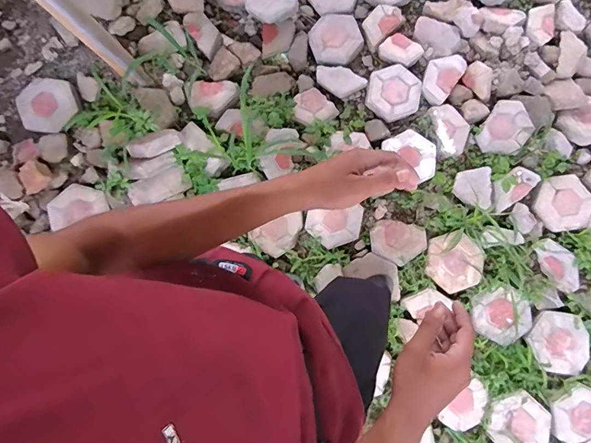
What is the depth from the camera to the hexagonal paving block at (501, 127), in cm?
149.1
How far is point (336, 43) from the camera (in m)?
1.522
